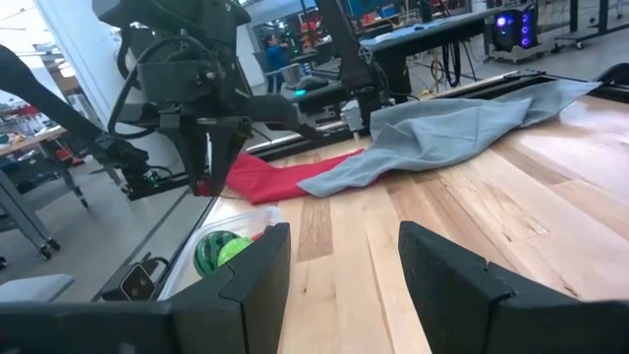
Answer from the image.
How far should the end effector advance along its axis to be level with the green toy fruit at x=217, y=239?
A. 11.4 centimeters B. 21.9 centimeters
B
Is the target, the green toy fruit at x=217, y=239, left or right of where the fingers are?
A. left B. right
A
